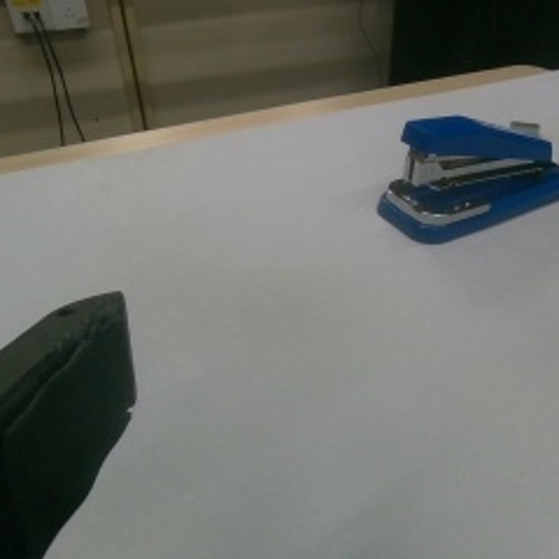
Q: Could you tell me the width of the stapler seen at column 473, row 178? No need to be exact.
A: 3 inches
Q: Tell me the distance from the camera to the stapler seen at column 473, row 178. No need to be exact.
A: 12 inches
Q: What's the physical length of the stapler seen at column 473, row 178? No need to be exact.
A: 4 inches
